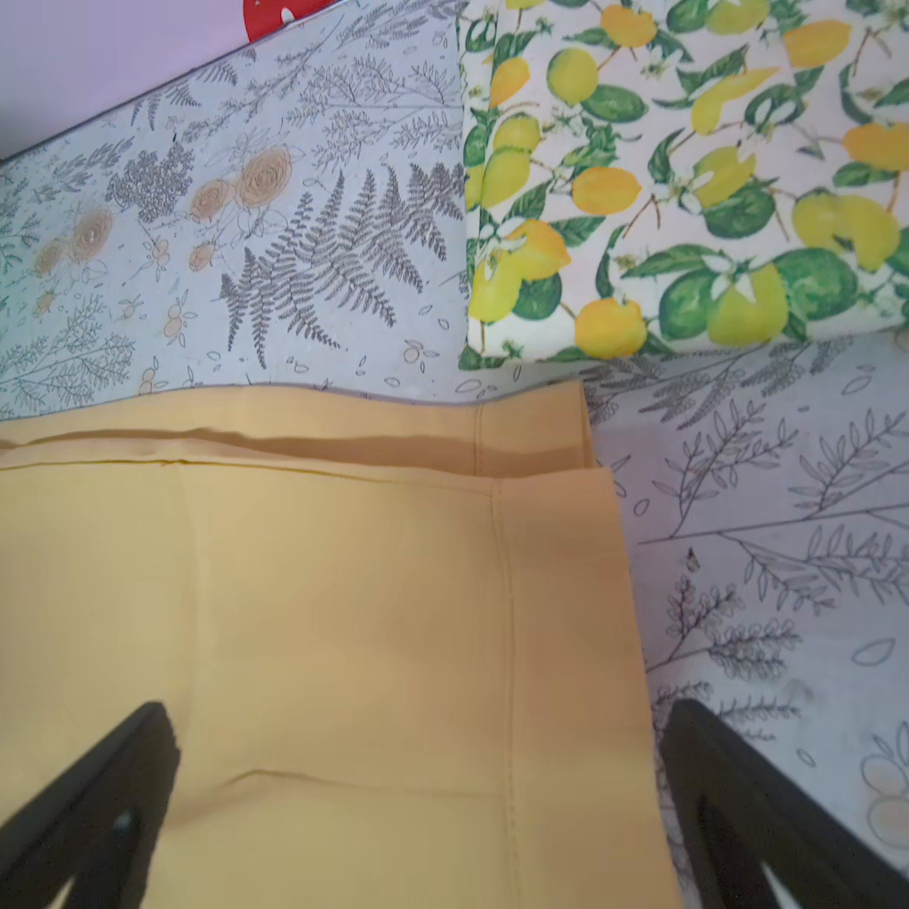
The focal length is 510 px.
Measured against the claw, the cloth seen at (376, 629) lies left.
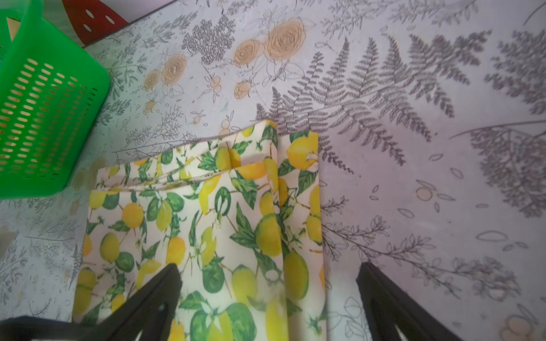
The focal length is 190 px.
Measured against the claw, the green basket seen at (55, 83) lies left.
